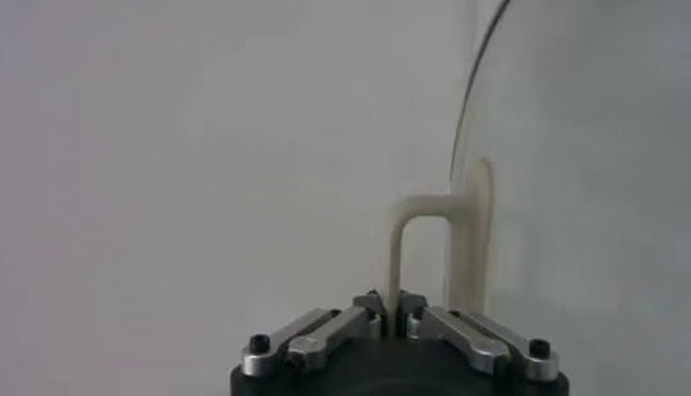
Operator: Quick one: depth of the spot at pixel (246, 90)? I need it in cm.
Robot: 49.7
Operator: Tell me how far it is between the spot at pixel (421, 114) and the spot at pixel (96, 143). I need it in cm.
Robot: 38.6
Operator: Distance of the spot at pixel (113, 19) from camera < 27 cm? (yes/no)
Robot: no
